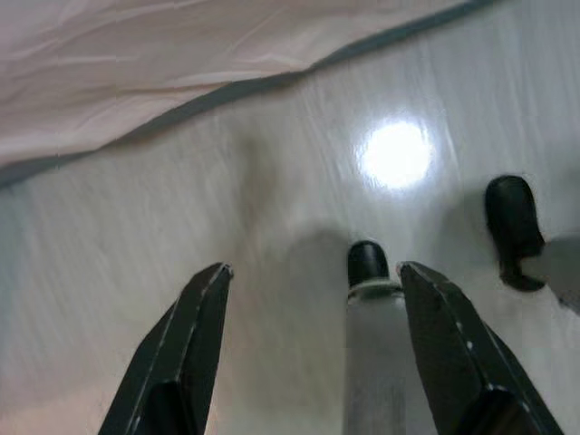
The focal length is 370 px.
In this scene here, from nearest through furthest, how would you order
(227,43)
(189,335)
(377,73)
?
(189,335) → (227,43) → (377,73)

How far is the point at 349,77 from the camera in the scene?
58.9cm

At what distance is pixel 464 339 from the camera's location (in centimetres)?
7.6

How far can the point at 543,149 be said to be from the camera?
578 millimetres

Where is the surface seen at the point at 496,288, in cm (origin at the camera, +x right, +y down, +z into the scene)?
(33.3, 11.8, 60.2)

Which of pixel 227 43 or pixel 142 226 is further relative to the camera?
pixel 142 226

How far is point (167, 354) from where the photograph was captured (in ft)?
0.235

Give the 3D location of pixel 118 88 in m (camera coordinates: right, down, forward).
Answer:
(-0.203, -0.149, 0.427)

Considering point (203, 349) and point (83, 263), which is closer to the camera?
point (203, 349)

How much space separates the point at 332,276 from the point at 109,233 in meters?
0.403

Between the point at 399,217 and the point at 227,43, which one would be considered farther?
the point at 399,217

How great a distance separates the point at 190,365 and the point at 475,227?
61.6cm

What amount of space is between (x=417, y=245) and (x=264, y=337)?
310mm

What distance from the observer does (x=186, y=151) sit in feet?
2.057

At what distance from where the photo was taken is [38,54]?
1.008 ft

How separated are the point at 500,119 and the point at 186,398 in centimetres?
64.7

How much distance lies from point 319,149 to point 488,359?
0.558 m

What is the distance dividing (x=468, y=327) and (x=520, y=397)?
0.015 m

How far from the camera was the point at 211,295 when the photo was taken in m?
0.091

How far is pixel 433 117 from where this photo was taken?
23.08 inches

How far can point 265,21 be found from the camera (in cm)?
37.6

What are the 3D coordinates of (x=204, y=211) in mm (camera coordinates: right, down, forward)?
(-154, -8, 644)

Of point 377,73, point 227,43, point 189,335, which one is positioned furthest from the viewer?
point 377,73
